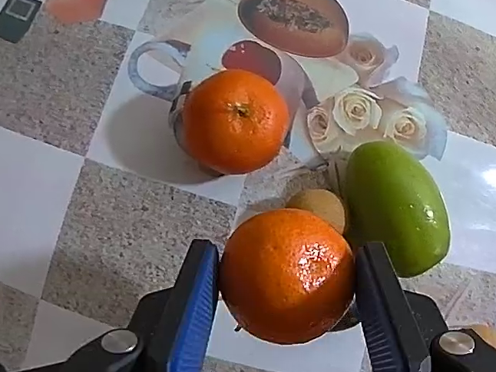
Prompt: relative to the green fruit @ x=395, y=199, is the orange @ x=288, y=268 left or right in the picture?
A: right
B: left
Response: B

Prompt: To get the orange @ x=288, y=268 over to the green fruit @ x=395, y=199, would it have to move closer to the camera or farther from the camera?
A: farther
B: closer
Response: A

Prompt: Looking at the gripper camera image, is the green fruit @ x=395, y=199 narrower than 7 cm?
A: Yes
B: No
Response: A

